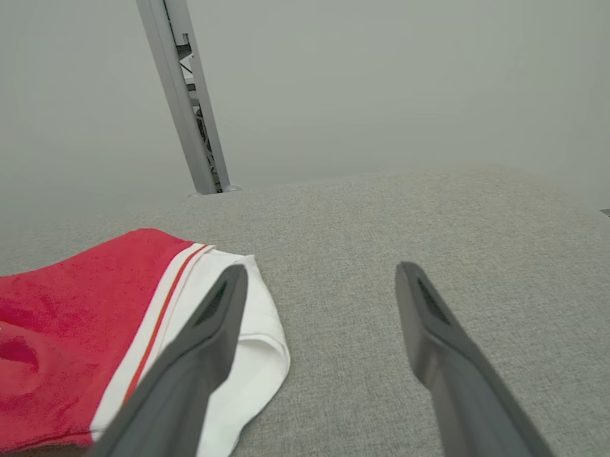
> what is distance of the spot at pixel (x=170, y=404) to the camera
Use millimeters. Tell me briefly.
About 66 millimetres from the camera.
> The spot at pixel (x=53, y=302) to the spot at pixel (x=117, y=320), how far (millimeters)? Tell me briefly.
Roughly 46 millimetres in a straight line.
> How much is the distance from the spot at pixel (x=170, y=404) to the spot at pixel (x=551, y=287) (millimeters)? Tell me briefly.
About 264 millimetres apart.
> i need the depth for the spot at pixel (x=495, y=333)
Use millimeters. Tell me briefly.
Roughly 214 millimetres.
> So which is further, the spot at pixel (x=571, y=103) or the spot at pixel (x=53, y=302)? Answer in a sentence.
The spot at pixel (x=571, y=103) is deeper.
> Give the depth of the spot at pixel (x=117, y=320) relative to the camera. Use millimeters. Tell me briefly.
Around 230 millimetres.
